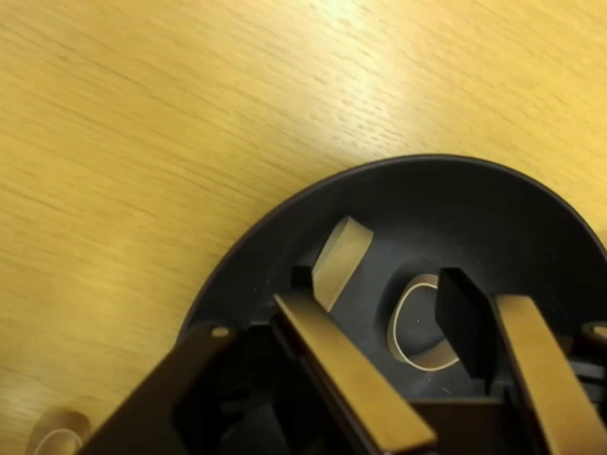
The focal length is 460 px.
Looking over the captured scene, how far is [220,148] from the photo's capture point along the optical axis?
19.4cm

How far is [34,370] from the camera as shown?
19.6 cm

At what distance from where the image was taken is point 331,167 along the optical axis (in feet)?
0.676

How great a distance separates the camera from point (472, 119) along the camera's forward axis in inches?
8.48

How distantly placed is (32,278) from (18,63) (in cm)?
8.4

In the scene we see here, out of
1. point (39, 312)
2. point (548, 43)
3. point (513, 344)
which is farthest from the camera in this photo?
point (548, 43)

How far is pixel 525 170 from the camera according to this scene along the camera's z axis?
22.7cm

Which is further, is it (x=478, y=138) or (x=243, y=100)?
(x=478, y=138)

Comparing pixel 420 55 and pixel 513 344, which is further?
pixel 420 55

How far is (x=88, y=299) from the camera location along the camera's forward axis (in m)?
0.195

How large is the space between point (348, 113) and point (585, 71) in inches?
4.63

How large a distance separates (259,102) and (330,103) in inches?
1.20

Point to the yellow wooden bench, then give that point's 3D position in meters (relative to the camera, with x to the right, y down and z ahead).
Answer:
(107, 157), at (-0.079, -0.028, 0.186)

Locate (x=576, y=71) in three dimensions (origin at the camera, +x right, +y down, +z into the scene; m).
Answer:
(0.128, -0.073, 0.221)

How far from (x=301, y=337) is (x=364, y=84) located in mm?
130

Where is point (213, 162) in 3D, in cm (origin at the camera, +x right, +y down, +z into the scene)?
(-3.8, -2.8, 19.5)

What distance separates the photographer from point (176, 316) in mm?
205

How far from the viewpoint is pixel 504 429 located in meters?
0.088
